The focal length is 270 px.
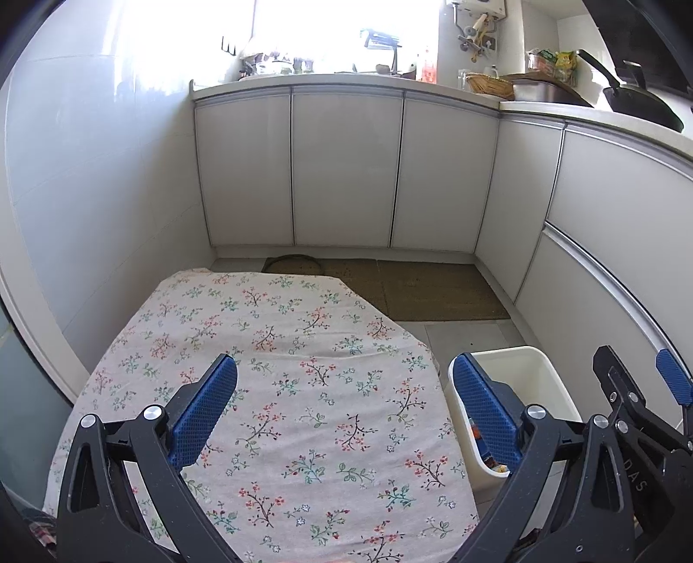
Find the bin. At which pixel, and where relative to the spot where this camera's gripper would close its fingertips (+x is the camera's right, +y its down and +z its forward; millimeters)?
[526, 381], offset (358, 162, 289)

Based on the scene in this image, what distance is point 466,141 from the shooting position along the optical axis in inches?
33.08

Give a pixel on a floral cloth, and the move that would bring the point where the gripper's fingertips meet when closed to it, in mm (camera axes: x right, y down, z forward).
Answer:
(294, 368), offset (-78, 94, 252)

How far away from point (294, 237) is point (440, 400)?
2.935 feet

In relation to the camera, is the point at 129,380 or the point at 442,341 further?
the point at 442,341

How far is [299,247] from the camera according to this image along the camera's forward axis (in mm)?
1119

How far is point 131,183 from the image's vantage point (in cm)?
52.8

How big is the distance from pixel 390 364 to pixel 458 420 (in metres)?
0.137

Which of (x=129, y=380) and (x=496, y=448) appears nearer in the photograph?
(x=496, y=448)

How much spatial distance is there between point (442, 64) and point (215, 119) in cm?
121.8

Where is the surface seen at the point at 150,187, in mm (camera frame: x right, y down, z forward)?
(-602, -293, 617)

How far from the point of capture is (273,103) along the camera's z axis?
768 millimetres

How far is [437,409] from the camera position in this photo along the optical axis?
0.325 m

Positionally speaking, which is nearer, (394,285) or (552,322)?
(552,322)

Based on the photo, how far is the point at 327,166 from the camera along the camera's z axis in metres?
0.911

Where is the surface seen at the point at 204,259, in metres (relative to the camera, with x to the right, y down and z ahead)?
(-0.612, -0.102, 1.038)

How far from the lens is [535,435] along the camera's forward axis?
0.051 metres

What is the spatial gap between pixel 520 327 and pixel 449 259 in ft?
1.526

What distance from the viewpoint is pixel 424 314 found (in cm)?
88.6
